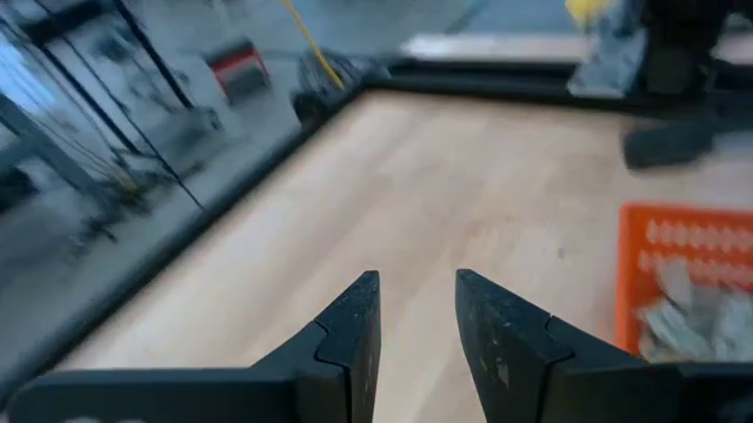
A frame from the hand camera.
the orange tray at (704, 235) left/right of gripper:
Right
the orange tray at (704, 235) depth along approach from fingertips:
0.105 m
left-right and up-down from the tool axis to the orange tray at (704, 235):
Right: 0.177 m, then down: 0.030 m
